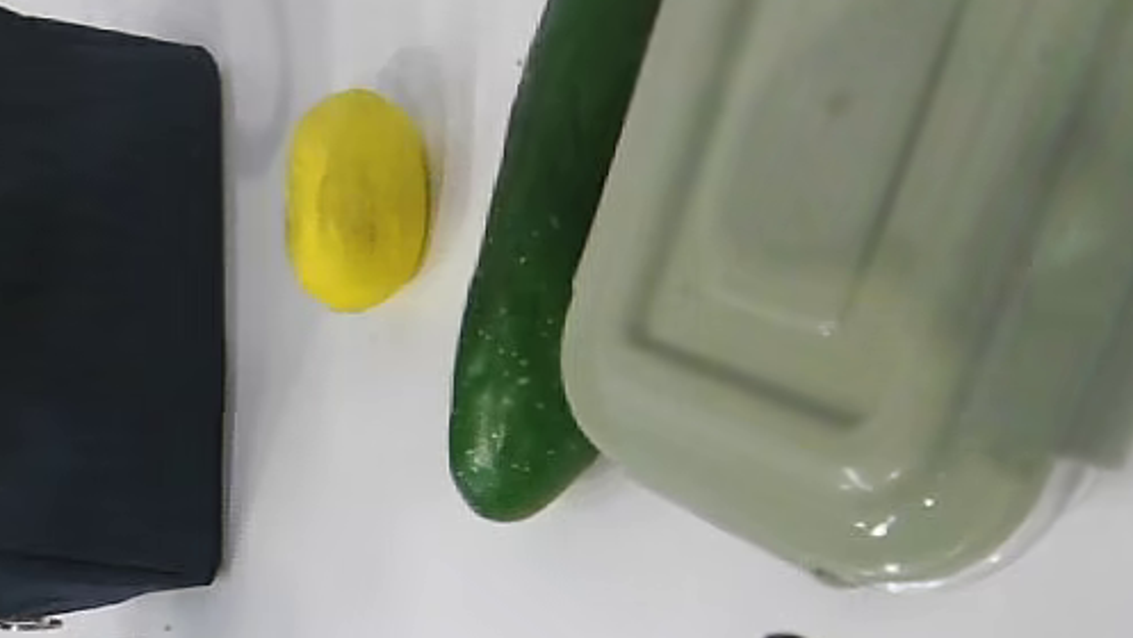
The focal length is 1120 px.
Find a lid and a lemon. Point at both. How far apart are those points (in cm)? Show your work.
Lid: at (867, 281), depth ≈ 17.4 cm
Lemon: at (361, 156), depth ≈ 33.7 cm
Difference in the image plane ≈ 11.4 cm
Depth difference = 33.7 − 17.4 = 16.3 cm
Total distance = √(difference in the image plane² + depth difference²) = √(11.4² + 16.3²) = 19.9 cm
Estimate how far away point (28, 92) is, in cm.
42.1
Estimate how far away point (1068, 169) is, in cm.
15.3
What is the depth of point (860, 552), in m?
0.174
